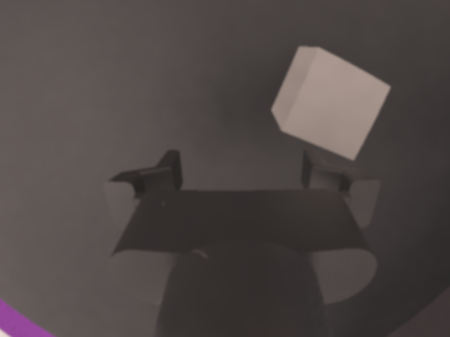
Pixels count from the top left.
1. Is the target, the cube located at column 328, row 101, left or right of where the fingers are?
Right.
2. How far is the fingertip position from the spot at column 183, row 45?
98 mm.
